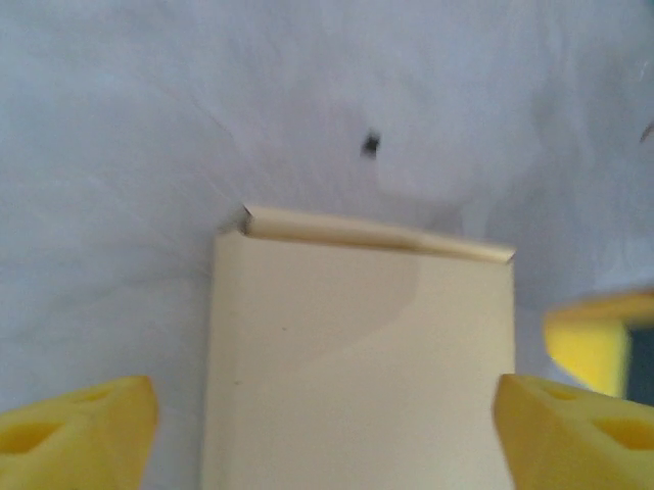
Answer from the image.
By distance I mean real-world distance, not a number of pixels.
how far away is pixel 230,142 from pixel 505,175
approx. 192 mm
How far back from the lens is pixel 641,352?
approx. 164 mm
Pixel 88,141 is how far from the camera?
approx. 156 mm
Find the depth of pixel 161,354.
approx. 161 mm
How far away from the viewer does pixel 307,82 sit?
approx. 207 mm
